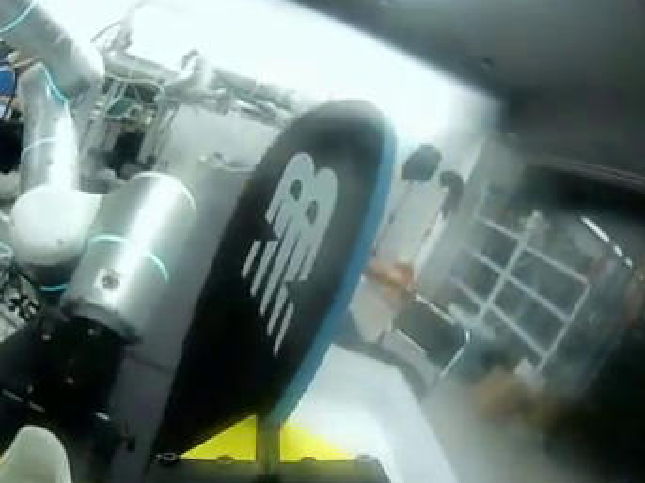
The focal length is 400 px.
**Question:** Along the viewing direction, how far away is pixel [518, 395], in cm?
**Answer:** About 275.1 centimetres

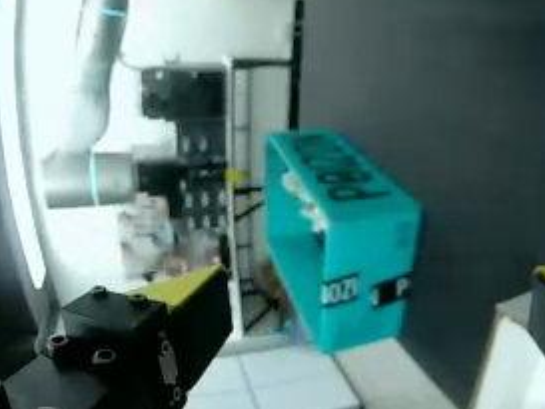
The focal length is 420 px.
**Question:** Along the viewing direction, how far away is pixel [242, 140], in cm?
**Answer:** About 352.0 centimetres

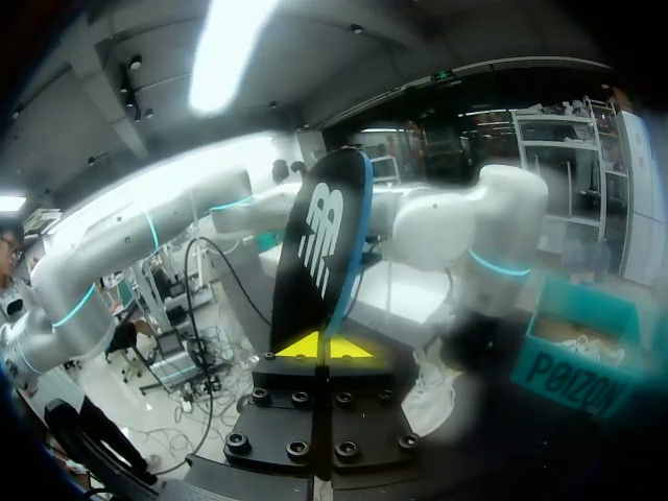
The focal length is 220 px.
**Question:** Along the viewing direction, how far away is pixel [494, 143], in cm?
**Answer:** About 246.6 centimetres

